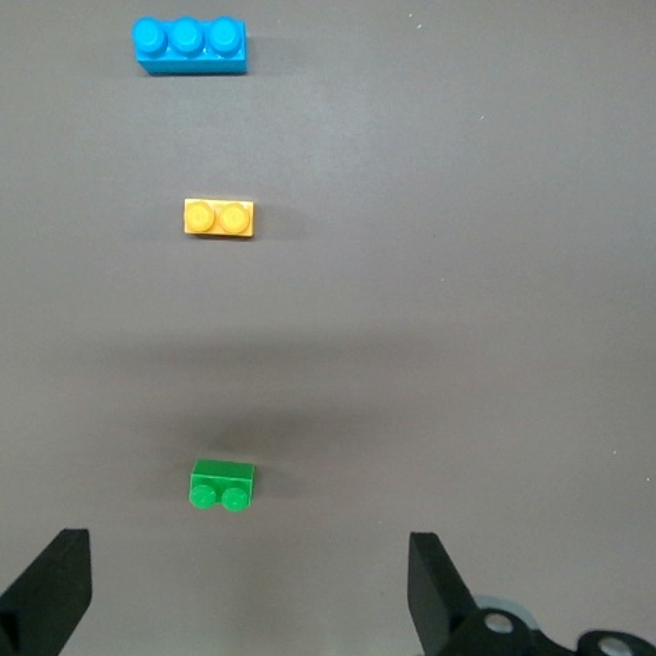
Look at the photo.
To close up the packing gap between the gripper and the yellow block @ <206, 216>, which direction should the yellow block @ <206, 216> be pushed, as seen from the camera, left or right?
Answer:
right
In image coordinates where y increases downward, which object has the smaller y value: the green brick @ <224, 482> or the blue brick @ <185, 45>?
Answer:
the blue brick
If a printer prints this photo starting from its top edge, which of the green brick @ <224, 482> or the blue brick @ <185, 45> gets printed first?
Answer:
the blue brick
Taking max over x of the image's centre point and the green brick @ <224, 482>, which would be picked, the object or the centre?
Answer:
the centre
